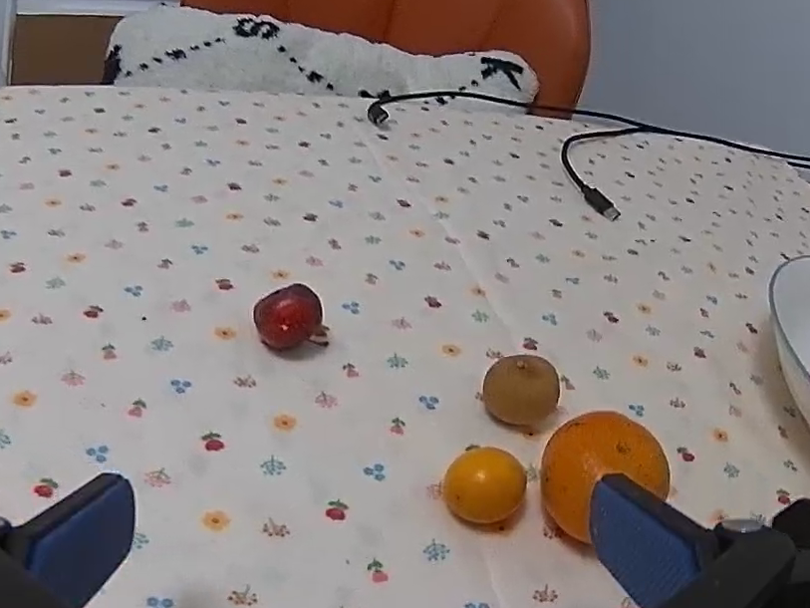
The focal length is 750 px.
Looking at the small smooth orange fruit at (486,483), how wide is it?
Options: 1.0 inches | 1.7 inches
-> 1.0 inches
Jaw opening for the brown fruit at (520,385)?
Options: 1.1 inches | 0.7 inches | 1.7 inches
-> 1.1 inches
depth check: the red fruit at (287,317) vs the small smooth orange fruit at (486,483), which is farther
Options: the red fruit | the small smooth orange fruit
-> the red fruit
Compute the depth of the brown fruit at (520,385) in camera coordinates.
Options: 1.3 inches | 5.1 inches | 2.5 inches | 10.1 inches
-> 10.1 inches
